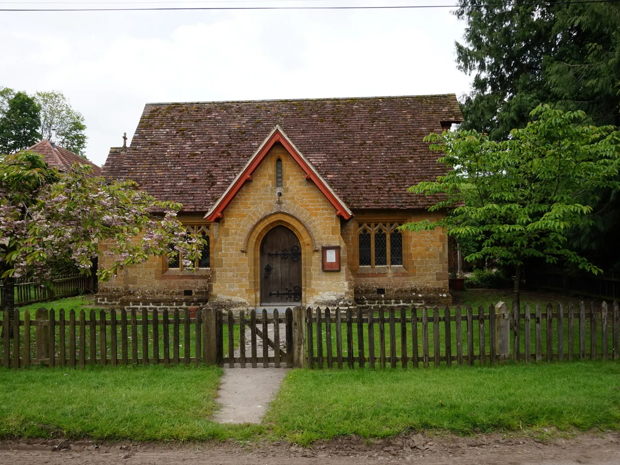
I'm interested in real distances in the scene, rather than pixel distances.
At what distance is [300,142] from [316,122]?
1615 mm

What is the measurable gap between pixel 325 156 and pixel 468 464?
14.1m

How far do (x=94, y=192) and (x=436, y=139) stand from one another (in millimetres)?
7282

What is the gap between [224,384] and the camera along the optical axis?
7.64 m

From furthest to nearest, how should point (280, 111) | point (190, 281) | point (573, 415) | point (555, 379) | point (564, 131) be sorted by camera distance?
point (280, 111), point (190, 281), point (564, 131), point (555, 379), point (573, 415)

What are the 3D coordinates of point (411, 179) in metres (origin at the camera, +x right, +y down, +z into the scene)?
(3.65, -1.93, 17.15)

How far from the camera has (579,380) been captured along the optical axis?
7.39m

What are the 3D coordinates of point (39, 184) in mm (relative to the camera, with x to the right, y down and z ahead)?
(-5344, -949, 9284)

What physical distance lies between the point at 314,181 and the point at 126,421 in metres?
9.86

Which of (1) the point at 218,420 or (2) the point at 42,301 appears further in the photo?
(2) the point at 42,301

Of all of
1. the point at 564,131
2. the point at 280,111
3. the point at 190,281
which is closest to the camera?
the point at 564,131

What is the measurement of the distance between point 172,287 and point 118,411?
444 inches

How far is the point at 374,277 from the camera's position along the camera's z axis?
1670 cm

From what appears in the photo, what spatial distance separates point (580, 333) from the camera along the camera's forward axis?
864cm

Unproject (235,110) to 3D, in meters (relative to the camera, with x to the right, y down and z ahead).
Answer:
(-3.22, -5.29, 20.50)

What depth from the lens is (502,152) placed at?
9395 mm

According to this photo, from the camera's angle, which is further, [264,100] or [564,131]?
[264,100]

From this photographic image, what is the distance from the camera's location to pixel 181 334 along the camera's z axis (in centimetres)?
1231

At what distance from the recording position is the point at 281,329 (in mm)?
13140

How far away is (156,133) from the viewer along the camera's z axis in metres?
19.5

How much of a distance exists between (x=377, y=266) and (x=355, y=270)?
81 centimetres

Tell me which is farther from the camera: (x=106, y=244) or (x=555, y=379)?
(x=106, y=244)

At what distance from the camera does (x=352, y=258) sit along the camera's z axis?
55.0 ft
